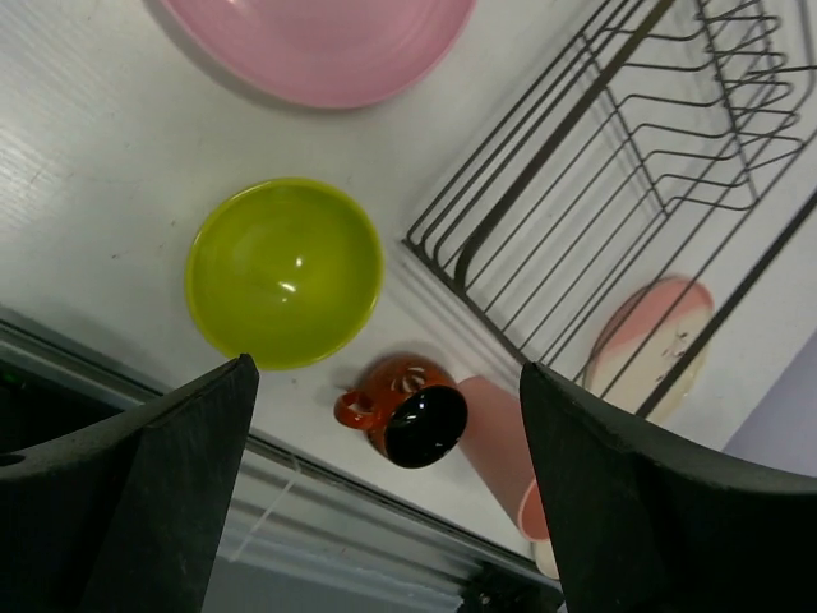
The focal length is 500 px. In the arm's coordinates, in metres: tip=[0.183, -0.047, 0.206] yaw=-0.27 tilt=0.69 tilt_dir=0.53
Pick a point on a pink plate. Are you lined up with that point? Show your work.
Pink plate: pixel (329, 54)
Spot straight below the gripper: (247, 233)
Offset right in the image ≈ 0.061 m
Offset up in the image ≈ 0.097 m
Image right, in the arm's axes = (cos(yaw), sin(yaw)) = (cos(-0.27), sin(-0.27)) = (0.964, -0.267)
Image up, in the arm's axes = (-sin(yaw), cos(yaw)) = (0.267, 0.964)
Move = offset right * image right + offset up * image up = 0.061 * (0.964, -0.267) + 0.097 * (0.267, 0.964) = (0.085, 0.077) m
Target = tip + move = (0.183, -0.047) + (0.085, 0.077) = (0.268, 0.030) m
Length of the move = sqrt(0.085^2 + 0.077^2) = 0.115 m
Lined up (within 0.02 m)? 0.115 >= 0.02, so no
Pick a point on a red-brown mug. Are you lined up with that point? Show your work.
Red-brown mug: pixel (406, 402)
Spot straight below the gripper: (247, 233)
Offset right in the image ≈ 0.089 m
Offset up in the image ≈ -0.127 m
Image right, in the arm's axes = (cos(yaw), sin(yaw)) = (cos(-0.27), sin(-0.27)) = (0.964, -0.267)
Image up, in the arm's axes = (-sin(yaw), cos(yaw)) = (0.267, 0.964)
Move = offset right * image right + offset up * image up = 0.089 * (0.964, -0.267) + (-0.127) * (0.267, 0.964) = (0.052, -0.146) m
Target = tip + move = (0.183, -0.047) + (0.052, -0.146) = (0.235, -0.193) m
Length of the move = sqrt(0.052^2 + (-0.146)^2) = 0.155 m
Lined up (within 0.02 m)? 0.155 >= 0.02, so no
